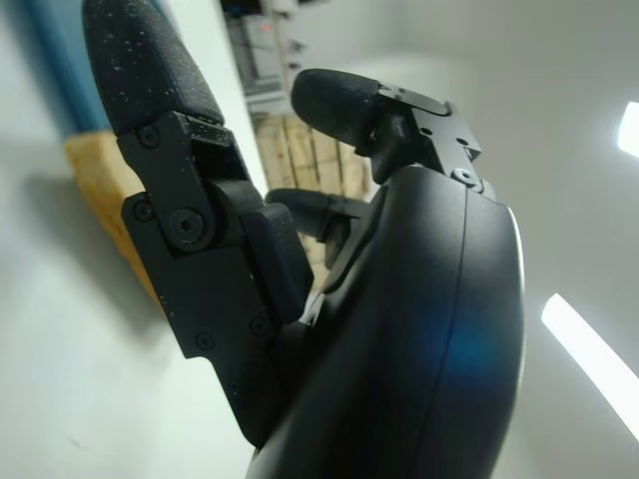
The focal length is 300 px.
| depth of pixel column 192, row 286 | 8 cm |
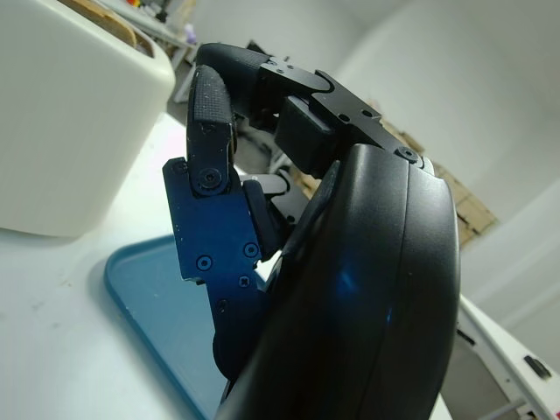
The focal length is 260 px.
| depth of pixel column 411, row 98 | 318 cm |
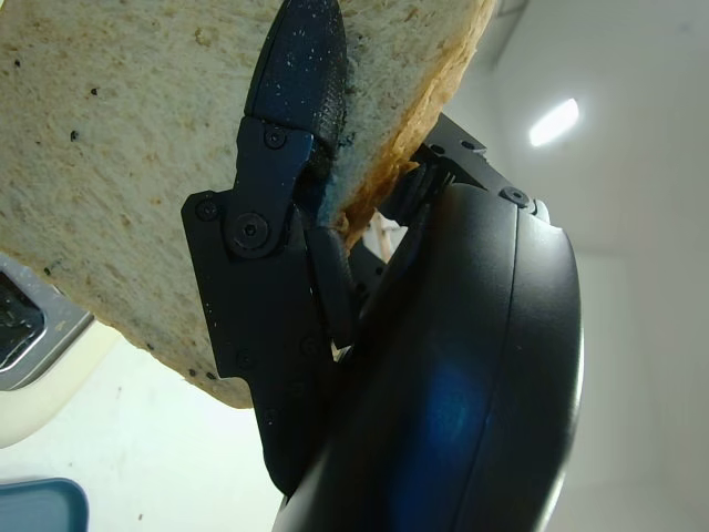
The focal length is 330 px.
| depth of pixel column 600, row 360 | 303 cm |
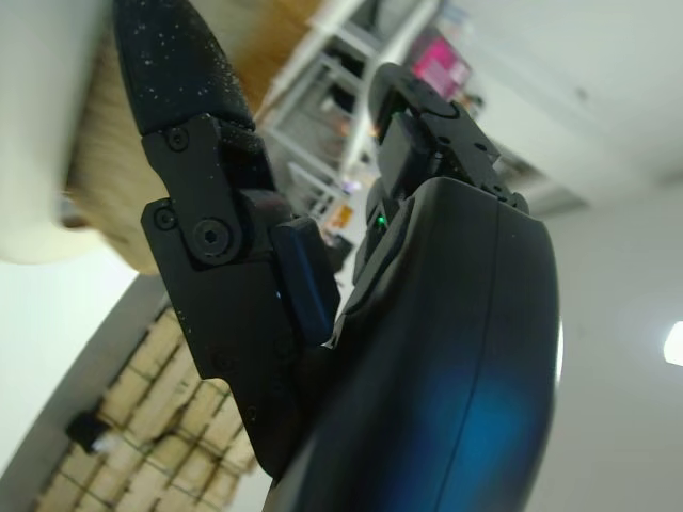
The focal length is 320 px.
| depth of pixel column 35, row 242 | 11 cm |
